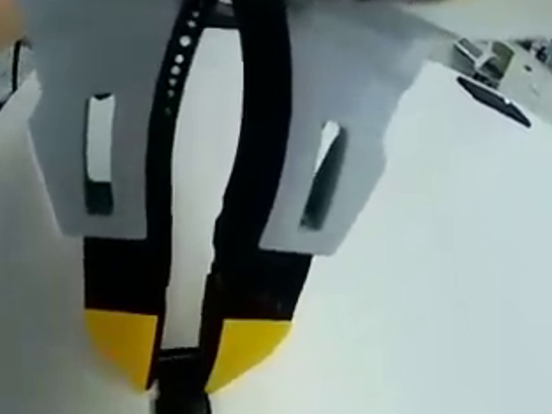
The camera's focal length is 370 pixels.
Please compute the straight-line distance between the spot at (256, 400) and the spot at (200, 360).
(A) 3.3 cm
(B) 6.9 cm
Answer: (A) 3.3 cm
Distance of the spot at (448, 78) from the lens?
(A) 54.6 cm
(B) 87.2 cm
Answer: (A) 54.6 cm
So how far is the spot at (348, 347) from the spot at (484, 397)?
(A) 18.7 cm
(B) 83.1 cm
(C) 8.9 cm
(D) 39.4 cm
Answer: (C) 8.9 cm
Tell me: the spot at (256, 400) or the spot at (365, 273), which is nearer the camera?
(A) the spot at (256, 400)
(B) the spot at (365, 273)
Answer: (A) the spot at (256, 400)
closer to camera: the spot at (348, 347) or the spot at (200, 360)?
(A) the spot at (348, 347)
(B) the spot at (200, 360)
Answer: (B) the spot at (200, 360)
depth of the spot at (388, 356)
(A) 3.7 cm
(B) 9.9 cm
(C) 16.2 cm
(D) 6.0 cm
Answer: (C) 16.2 cm
Say the depth of the spot at (484, 397).
(A) 3.4 cm
(B) 15.9 cm
(C) 7.3 cm
Answer: (B) 15.9 cm
